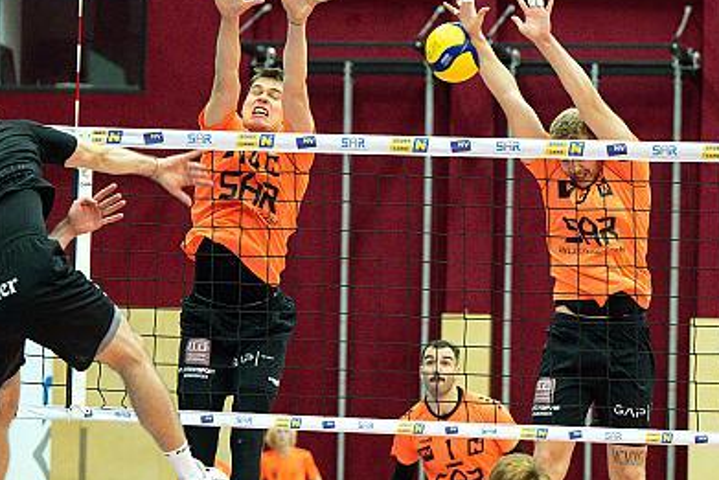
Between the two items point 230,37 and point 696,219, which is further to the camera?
point 696,219

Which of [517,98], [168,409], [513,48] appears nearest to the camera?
[168,409]

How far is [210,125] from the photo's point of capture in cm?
1643

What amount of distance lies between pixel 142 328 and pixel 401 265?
2.58m

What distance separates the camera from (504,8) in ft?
109

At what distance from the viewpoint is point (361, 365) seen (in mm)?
32673

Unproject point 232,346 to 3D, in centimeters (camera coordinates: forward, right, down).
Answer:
(1607, -60, 50)

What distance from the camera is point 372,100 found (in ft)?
108

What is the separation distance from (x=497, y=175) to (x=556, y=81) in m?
1.18

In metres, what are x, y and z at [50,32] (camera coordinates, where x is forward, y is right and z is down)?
(33.69, -3.05, -2.05)

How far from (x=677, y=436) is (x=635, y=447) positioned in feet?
4.22

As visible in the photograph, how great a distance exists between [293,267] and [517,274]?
2.14 metres

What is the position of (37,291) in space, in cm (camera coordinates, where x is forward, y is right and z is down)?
(1319, -125, 20)

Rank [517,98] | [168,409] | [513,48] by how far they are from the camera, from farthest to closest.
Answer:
[513,48] > [517,98] > [168,409]

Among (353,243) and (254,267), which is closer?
(254,267)

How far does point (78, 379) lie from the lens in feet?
57.4

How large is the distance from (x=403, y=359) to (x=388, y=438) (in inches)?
36.0

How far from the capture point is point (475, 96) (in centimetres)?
3262

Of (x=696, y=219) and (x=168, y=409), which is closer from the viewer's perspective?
(x=168, y=409)

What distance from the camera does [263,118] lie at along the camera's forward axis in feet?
53.6

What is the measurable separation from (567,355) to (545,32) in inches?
63.3

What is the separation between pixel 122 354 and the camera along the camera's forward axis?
13730 mm

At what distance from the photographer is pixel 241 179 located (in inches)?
645
